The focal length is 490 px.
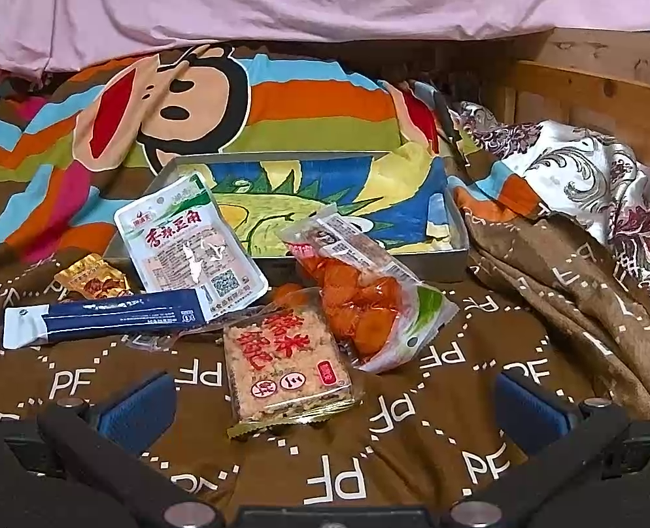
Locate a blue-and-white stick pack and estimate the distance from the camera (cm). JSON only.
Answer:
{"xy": [105, 319], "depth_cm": 35.6}

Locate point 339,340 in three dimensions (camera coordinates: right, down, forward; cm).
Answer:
(1.0, 5.4, 34.4)

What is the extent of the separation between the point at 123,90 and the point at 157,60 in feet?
0.341

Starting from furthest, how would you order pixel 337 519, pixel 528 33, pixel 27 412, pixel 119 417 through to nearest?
1. pixel 528 33
2. pixel 27 412
3. pixel 119 417
4. pixel 337 519

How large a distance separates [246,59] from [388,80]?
0.878 ft

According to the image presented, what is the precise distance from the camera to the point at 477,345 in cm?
32.8

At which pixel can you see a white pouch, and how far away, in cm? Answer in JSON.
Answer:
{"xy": [189, 244], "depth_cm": 43.4}

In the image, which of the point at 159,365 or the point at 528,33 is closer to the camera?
the point at 159,365

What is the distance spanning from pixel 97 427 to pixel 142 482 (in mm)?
33

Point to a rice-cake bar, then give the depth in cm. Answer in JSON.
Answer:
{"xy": [286, 360], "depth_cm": 31.5}

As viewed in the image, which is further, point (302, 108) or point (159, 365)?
point (302, 108)

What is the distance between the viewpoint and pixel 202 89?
74.3 centimetres

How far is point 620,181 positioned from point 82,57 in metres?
0.968

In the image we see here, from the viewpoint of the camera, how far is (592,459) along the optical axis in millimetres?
67

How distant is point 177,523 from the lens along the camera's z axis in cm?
5.4

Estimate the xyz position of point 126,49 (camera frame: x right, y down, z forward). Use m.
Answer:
(-0.391, -0.417, 0.838)

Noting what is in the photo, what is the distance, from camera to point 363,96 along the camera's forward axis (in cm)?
76.1

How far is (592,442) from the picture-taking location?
2.81 inches

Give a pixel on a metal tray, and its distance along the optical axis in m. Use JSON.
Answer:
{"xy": [448, 255], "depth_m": 0.427}

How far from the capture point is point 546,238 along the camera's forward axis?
401mm

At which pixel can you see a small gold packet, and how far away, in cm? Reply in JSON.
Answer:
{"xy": [94, 279], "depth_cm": 41.7}

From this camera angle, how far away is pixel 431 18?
76.2cm
